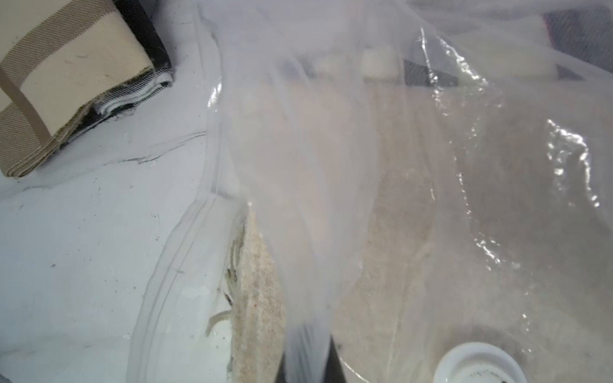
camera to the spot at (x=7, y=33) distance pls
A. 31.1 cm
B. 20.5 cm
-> A
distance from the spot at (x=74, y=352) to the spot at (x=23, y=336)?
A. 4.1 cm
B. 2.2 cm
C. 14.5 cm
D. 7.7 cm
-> D
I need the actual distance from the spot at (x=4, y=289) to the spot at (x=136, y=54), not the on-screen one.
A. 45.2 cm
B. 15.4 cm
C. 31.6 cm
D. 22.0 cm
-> C
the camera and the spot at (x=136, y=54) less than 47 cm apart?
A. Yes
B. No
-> A
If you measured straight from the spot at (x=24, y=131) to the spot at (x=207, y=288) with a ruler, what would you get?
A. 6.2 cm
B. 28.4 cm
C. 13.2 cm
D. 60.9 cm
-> B
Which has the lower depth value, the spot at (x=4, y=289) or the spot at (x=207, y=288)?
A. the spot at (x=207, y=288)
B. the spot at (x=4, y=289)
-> A
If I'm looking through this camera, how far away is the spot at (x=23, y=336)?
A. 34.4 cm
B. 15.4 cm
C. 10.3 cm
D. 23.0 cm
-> A
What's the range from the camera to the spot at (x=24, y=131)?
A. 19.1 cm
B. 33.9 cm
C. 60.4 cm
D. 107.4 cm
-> B
